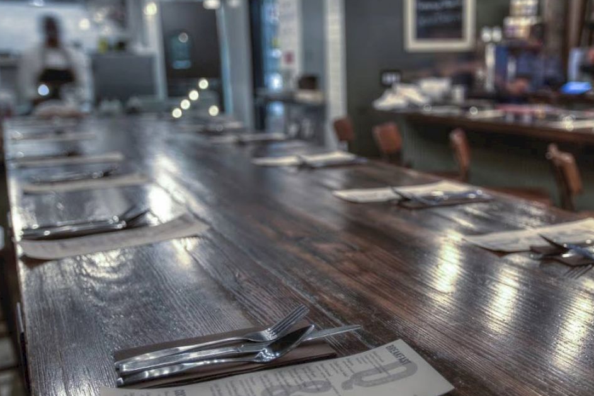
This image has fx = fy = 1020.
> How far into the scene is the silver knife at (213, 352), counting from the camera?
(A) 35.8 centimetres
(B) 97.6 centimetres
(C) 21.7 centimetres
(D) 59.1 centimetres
B
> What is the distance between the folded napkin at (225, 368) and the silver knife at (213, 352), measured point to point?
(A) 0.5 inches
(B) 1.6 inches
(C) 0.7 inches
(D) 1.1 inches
D
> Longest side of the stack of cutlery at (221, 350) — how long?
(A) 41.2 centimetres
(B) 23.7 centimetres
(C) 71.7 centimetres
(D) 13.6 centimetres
B
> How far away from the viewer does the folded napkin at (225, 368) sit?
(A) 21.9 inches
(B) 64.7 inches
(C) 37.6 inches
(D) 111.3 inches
C
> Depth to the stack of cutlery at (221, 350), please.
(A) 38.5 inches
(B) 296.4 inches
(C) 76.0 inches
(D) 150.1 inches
A
